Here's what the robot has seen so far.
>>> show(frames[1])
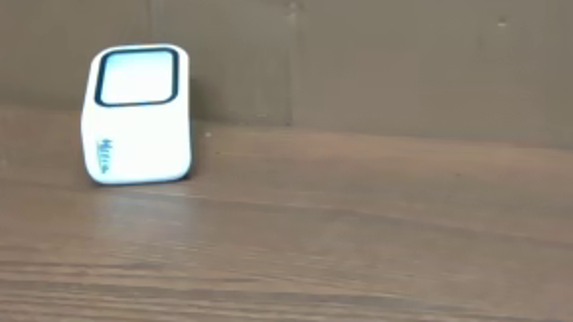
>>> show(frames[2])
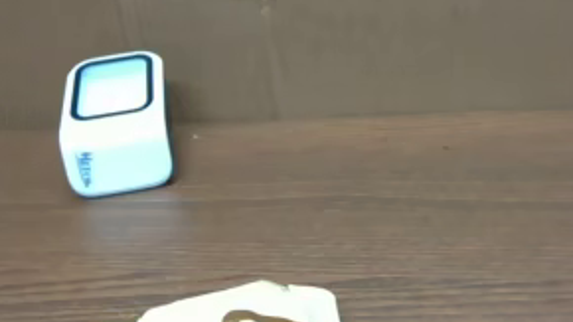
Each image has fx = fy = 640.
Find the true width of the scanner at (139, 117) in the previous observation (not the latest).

~9.0 centimetres

